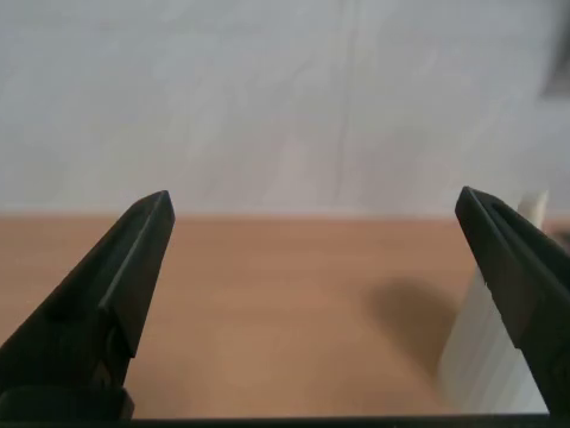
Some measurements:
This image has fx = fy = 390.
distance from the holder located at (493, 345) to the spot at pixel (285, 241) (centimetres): 43.4
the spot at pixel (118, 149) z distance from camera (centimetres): 85.1
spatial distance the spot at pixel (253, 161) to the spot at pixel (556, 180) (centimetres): 79.8
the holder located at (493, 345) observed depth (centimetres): 43.2
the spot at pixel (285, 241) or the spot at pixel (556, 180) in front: spot at pixel (285, 241)
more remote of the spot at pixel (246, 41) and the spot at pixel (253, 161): spot at pixel (253, 161)
